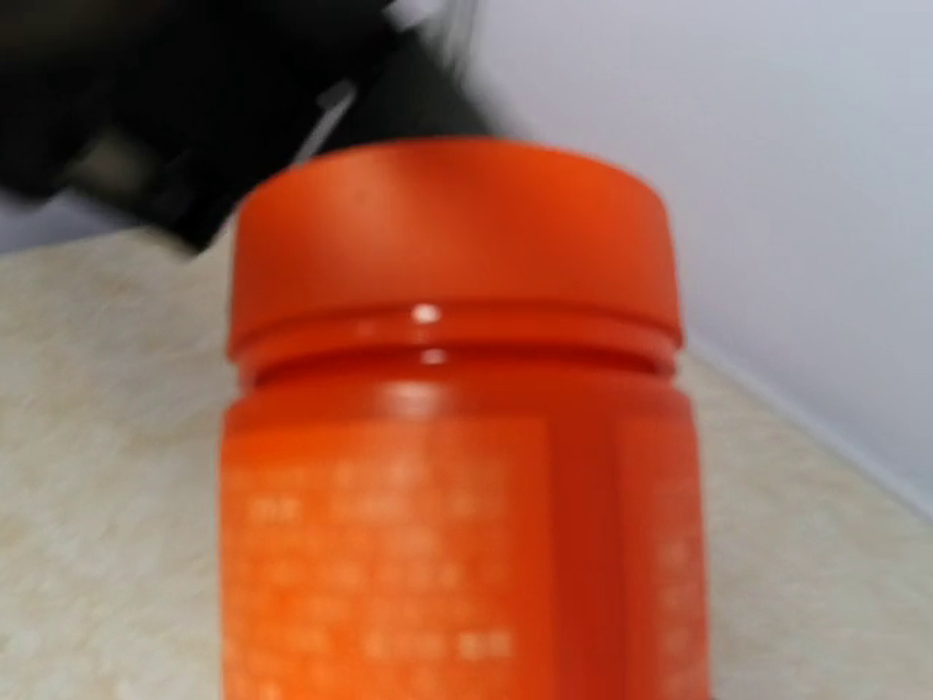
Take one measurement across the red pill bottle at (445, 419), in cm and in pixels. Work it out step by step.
Actual size ~ 4.5 cm
Edges: (226, 419), (691, 419)
Apparent size = 691 - 226 = 465 px
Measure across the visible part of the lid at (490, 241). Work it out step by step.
Actual size ~ 4.3 cm
Edges: (238, 249), (669, 237)
Apparent size = sqrt((669 - 238)**2 + (249 - 237)**2) = 431 px
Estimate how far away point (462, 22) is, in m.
0.815
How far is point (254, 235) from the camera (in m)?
0.070
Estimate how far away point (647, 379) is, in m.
0.066
